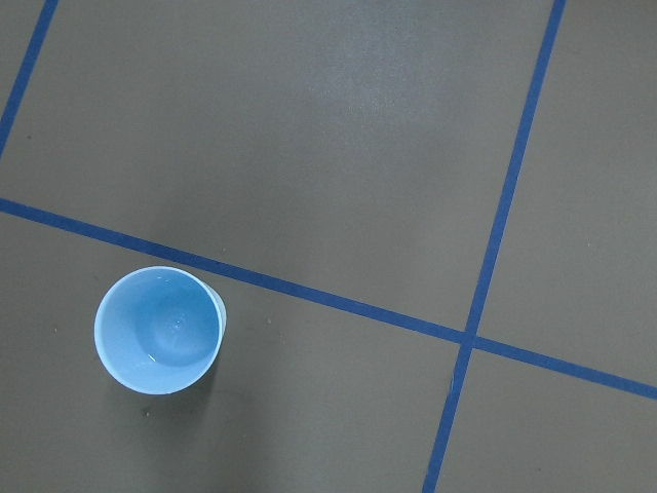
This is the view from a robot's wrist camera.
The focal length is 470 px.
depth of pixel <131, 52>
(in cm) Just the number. 38.3
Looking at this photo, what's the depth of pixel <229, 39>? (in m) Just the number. 0.389
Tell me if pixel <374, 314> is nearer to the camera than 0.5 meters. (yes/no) yes
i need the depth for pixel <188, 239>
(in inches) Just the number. 14.8
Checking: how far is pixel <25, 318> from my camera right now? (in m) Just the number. 0.363
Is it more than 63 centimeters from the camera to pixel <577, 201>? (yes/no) no
